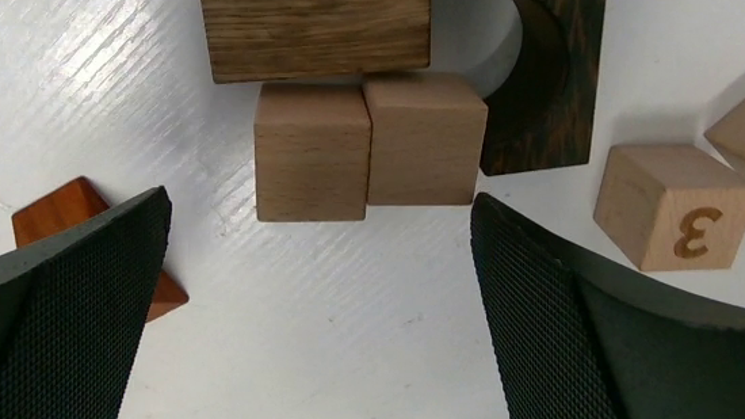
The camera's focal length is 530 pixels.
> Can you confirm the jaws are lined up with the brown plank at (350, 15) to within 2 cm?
no
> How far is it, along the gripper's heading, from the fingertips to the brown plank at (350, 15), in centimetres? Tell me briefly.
I'd say 3.0 cm.
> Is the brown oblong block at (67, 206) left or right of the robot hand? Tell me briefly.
That's left.
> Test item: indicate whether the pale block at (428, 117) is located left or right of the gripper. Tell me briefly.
Going by the photo, right.
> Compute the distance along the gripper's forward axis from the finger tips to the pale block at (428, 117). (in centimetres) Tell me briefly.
Something like 0.9 cm.
